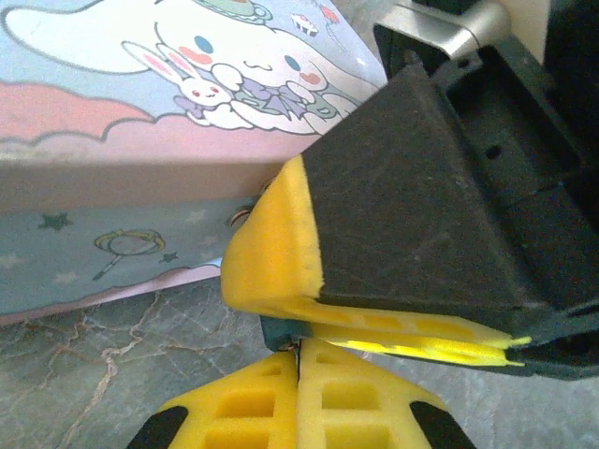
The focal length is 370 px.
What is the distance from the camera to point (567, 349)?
0.076 m

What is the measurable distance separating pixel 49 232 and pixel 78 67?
0.121 feet

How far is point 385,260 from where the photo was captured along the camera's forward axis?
6.4cm

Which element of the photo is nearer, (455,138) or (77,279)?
(455,138)

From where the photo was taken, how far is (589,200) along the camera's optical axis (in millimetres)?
62

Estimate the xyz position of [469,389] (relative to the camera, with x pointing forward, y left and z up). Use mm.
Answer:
(204, -98, -92)

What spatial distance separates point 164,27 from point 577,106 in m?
0.103

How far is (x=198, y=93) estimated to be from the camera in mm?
97

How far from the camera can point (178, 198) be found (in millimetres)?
93

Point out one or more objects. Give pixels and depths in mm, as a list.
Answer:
- padlock (279, 330): 92 mm
- counter (84, 365): 129 mm
- tin (112, 187): 79 mm
- key (299, 348): 87 mm

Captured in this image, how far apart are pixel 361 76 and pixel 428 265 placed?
0.125m

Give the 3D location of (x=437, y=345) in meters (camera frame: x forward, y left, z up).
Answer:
(0.081, -0.031, -0.027)

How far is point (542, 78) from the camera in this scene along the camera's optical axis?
0.073 meters

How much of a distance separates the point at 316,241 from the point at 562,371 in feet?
0.203

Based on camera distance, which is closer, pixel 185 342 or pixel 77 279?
pixel 77 279

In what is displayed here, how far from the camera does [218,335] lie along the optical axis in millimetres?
157

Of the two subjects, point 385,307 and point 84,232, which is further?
point 84,232

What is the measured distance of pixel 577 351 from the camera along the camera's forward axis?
0.248ft
